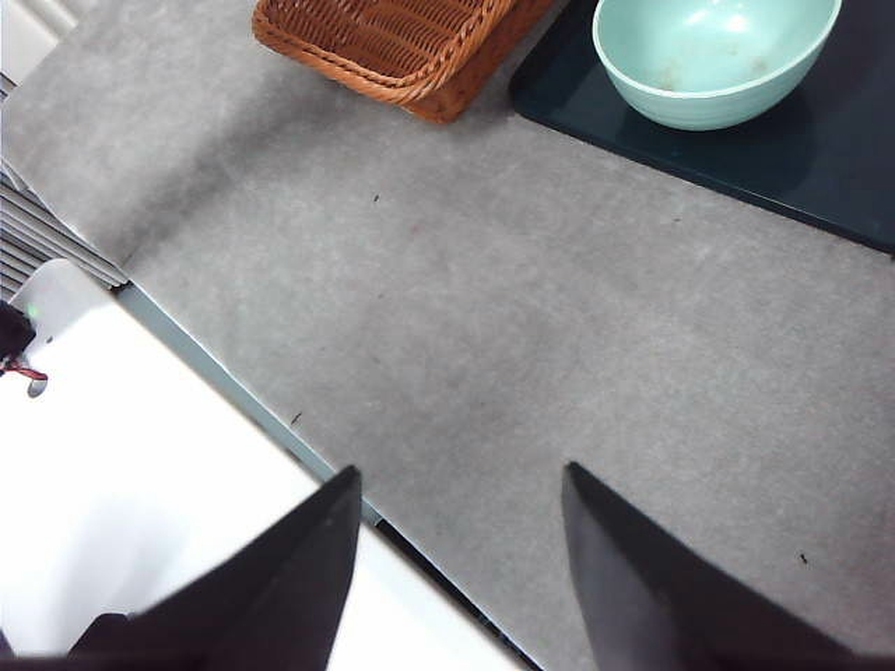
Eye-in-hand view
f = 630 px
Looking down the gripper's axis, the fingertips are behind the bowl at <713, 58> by 30.7 cm.
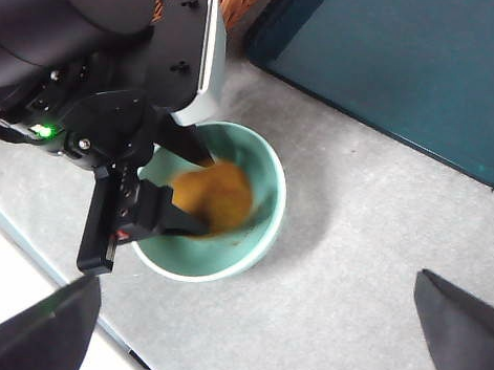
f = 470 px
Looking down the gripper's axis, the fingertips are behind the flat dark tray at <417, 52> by 29.8 cm.
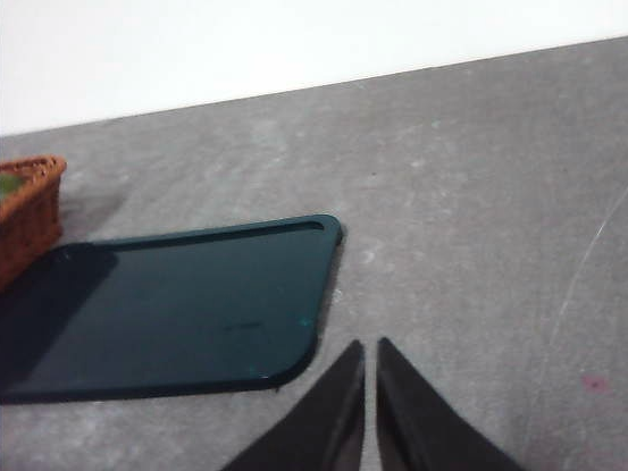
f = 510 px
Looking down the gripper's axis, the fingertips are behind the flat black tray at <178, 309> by 20.0 cm.
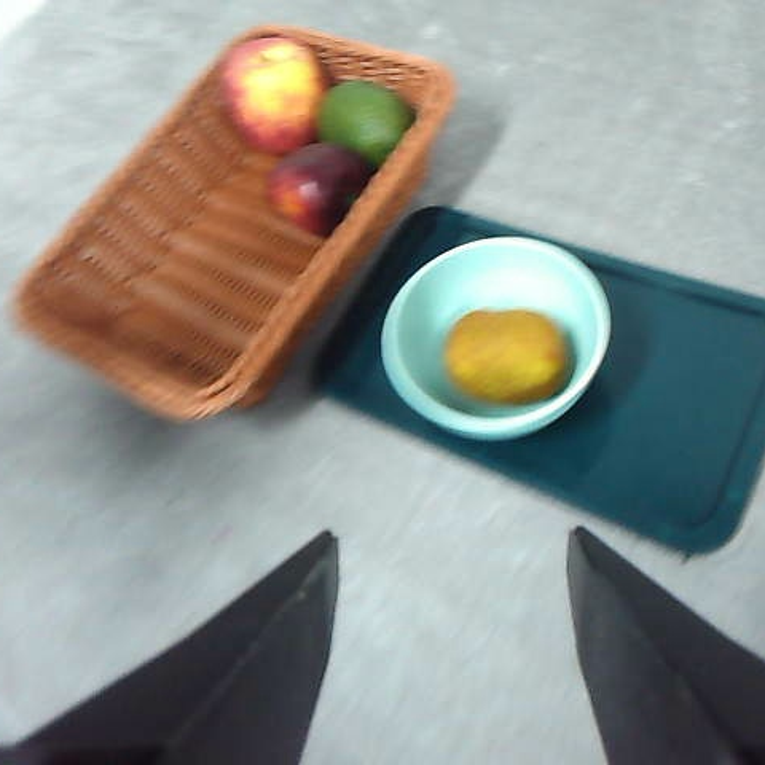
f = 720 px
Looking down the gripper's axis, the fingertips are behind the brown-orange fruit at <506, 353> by 27.1 cm.
